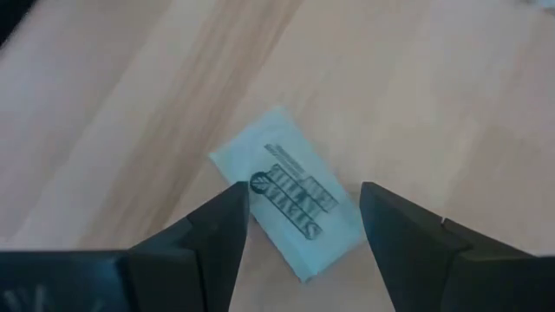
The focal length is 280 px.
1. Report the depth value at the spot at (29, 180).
0.103 metres
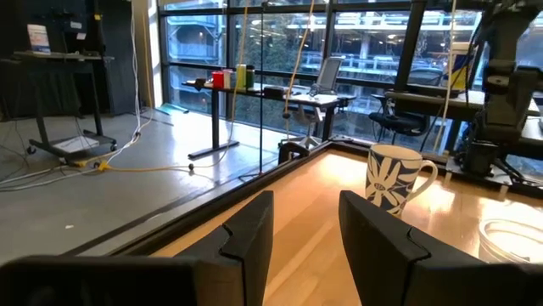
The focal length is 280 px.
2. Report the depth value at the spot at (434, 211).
0.511 metres
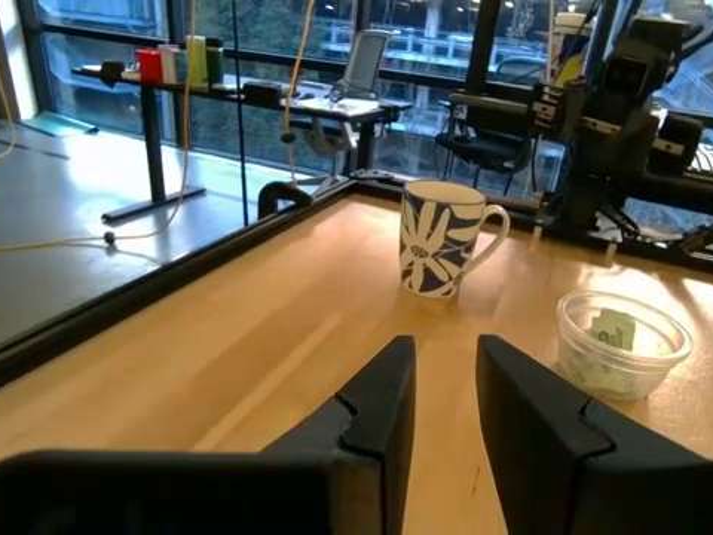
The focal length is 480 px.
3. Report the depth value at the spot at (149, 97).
2.690 metres
